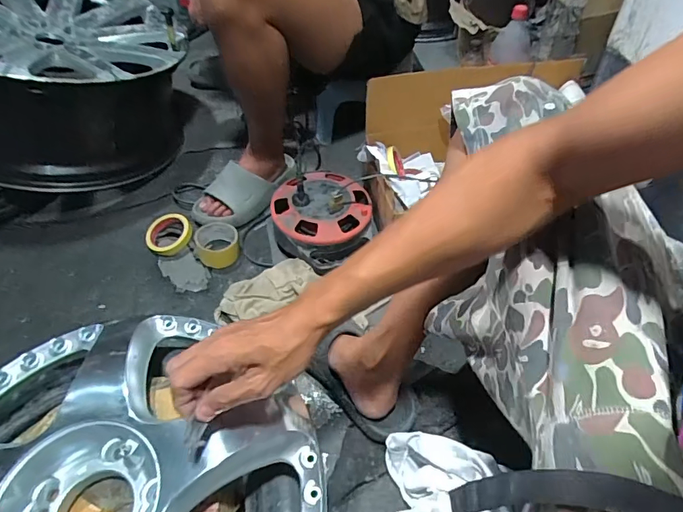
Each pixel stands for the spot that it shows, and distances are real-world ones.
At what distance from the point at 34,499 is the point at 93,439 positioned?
76mm

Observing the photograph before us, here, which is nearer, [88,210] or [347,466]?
[347,466]

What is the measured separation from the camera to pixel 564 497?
0.262m

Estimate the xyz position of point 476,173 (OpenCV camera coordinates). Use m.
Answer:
(0.106, -0.065, 0.346)

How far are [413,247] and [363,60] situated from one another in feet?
2.156

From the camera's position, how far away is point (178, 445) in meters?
0.423

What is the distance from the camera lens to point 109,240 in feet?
3.202

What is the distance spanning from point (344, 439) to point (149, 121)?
2.866ft

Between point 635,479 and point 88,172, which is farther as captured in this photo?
point 88,172

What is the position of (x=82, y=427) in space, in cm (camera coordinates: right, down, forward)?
(-26.1, 17.3, 44.3)

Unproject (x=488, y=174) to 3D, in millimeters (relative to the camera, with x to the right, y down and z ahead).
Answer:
(114, -63, 341)

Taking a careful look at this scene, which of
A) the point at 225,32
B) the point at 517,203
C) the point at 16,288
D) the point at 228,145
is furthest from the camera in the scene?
the point at 228,145

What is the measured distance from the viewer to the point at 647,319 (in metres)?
0.337

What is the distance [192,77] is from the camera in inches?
53.95

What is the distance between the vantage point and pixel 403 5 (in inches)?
34.34

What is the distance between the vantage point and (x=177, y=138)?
3.873 ft

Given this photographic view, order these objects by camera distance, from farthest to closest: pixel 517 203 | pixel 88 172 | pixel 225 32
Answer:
1. pixel 88 172
2. pixel 225 32
3. pixel 517 203

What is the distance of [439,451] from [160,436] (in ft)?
1.137

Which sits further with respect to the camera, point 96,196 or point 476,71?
point 96,196

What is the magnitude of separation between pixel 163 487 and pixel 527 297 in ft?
1.214

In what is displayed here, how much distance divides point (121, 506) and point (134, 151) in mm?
898

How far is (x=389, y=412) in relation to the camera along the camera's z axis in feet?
2.137

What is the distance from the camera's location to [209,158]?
3.751 ft
